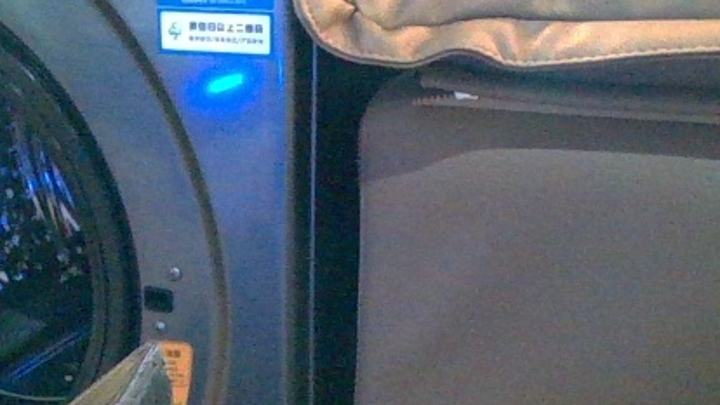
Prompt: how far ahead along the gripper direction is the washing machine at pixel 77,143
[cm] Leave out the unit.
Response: 30.2

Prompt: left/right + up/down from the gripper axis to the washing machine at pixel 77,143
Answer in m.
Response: 0.194 to the left, 0.112 down

